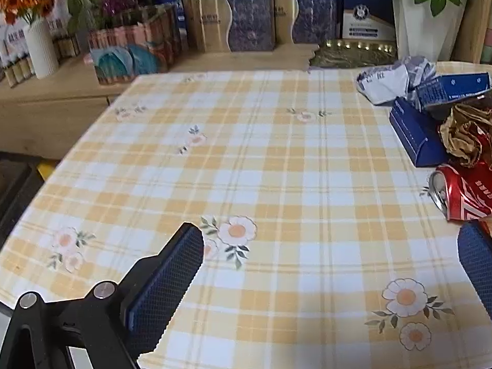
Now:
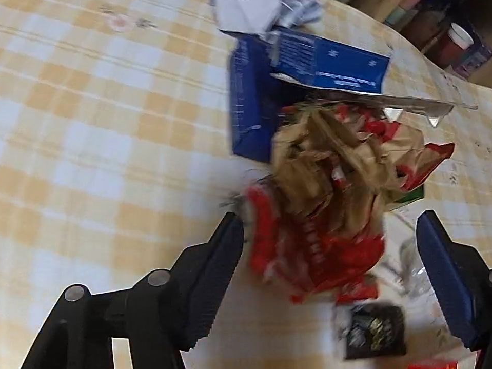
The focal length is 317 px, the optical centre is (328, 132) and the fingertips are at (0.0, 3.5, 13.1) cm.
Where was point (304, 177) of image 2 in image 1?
[463, 143]
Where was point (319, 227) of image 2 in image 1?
[482, 170]
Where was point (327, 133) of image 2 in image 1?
[466, 114]
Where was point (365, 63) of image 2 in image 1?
[474, 81]
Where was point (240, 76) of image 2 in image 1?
[402, 121]
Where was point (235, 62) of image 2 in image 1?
[395, 116]
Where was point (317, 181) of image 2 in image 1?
[471, 141]
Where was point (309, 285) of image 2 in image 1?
[488, 209]
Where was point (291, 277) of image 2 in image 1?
[477, 205]
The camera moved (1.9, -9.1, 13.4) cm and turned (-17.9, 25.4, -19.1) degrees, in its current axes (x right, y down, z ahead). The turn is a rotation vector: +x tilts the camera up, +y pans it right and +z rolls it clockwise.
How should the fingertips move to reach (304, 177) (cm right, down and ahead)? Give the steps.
In image 1: (463, 143)
Lens distortion: small
Corrected for the turn = (463, 143) rotated by (17.9, -25.4, 19.1) degrees = (324, 64)
Disparity in y = 64 - 177 = -113 px
Pixels from centre = 64 - 132 = -68 px
Depth = (focal length · move down - pixels from centre · move ahead) / disparity = (317 · (-9.1) - (-68) · 13.4) / (-113) = (-2884.7 - (-911.2)) / (-113) = -1973.5 / (-113) = 17.5 cm
Right of the camera = (x - centre x) · depth / focal length = (304 - 328) · 17.5 / 317 = -1.3 cm
Down from the camera = (y - centre y) · depth / focal length = (177 - 132) · 17.5 / 317 = 2.5 cm
Offset = (right, down, depth) - fingertips = (-1.3, 2.5, 17.5) - (0.0, 3.5, 13.1) = (-1.3, -1.0, 4.4) cm
Between the fingers? no
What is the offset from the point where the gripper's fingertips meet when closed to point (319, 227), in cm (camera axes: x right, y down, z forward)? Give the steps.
In image 1: (482, 170)
Lens distortion: too large to triangulate
Estimated depth ≈ 19.0 cm
Right of the camera ≈ -0.5 cm
Down from the camera ≈ 5.9 cm
Offset = (right, down, depth) - fingertips = (-0.5, 5.9, 19.0) - (0.0, 3.5, 13.1) = (-0.5, 2.4, 5.9) cm
Between the fingers? no
